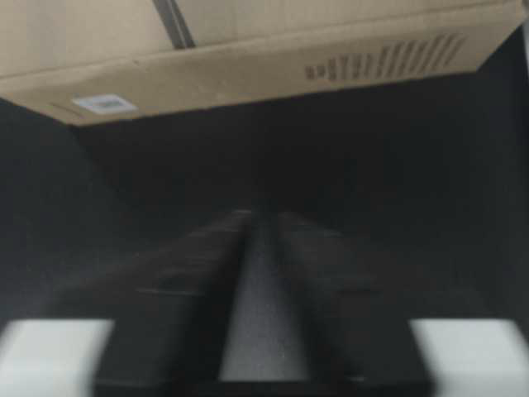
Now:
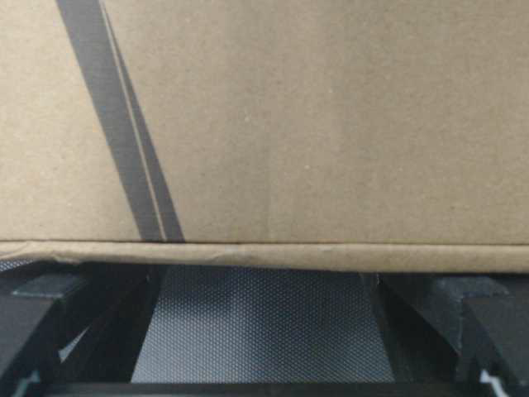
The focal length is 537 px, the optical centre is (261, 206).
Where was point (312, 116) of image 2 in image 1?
out of view
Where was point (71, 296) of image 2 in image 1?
on the gripper
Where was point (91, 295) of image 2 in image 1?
on the gripper
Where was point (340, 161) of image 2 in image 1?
out of view
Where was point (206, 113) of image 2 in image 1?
out of view
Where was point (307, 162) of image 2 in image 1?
out of view
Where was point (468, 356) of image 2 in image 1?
on the gripper
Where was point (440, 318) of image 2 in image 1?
on the gripper
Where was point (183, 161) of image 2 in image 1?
out of view
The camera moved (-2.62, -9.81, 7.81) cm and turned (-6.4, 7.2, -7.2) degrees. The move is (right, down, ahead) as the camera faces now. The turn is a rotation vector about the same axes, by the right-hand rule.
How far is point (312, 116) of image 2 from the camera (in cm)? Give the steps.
In image 1: out of view, so can't triangulate
Estimated depth ≈ 8.2 cm
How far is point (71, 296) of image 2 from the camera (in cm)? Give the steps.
In image 1: it moves with the camera, so can't triangulate
Estimated depth ≈ 9.0 cm
